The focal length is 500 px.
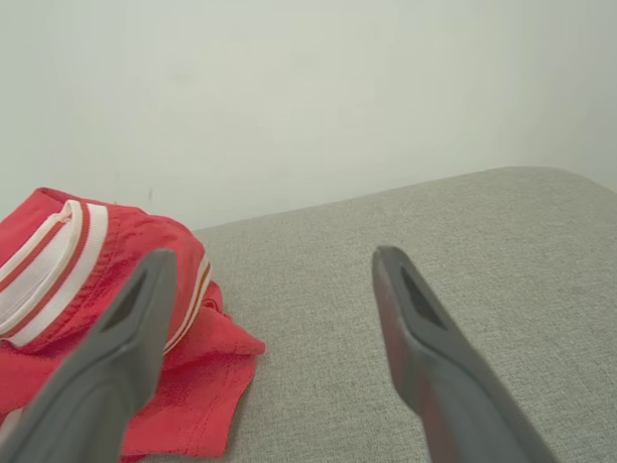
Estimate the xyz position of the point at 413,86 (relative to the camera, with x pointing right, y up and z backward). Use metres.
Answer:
(0.131, 0.181, -0.629)

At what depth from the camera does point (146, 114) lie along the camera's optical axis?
611mm

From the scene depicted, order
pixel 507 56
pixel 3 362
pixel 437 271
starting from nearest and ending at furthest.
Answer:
pixel 3 362 → pixel 437 271 → pixel 507 56

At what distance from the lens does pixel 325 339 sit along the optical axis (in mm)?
310

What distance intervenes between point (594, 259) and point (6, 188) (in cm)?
65.9

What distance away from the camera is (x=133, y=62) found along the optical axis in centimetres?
58.6

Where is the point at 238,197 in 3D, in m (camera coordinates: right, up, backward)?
(-0.095, 0.047, -0.665)

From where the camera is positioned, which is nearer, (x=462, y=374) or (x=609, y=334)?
(x=462, y=374)

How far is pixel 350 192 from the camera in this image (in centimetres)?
67.8

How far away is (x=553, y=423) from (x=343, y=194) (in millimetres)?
468

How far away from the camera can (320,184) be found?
0.67 meters

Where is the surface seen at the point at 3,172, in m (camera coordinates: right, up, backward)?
(-0.391, 0.076, -0.621)

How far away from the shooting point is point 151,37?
1.898 ft

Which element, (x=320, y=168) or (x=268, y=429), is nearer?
(x=268, y=429)

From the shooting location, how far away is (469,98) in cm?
64.0

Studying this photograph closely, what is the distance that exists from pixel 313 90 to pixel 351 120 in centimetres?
6.2

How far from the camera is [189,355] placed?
274 millimetres

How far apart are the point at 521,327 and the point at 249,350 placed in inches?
6.44

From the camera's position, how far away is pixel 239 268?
408 millimetres

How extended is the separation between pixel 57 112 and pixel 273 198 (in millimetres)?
287

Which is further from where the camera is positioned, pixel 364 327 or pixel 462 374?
pixel 364 327

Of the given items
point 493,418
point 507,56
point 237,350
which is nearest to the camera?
point 493,418

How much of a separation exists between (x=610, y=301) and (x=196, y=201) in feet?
1.62
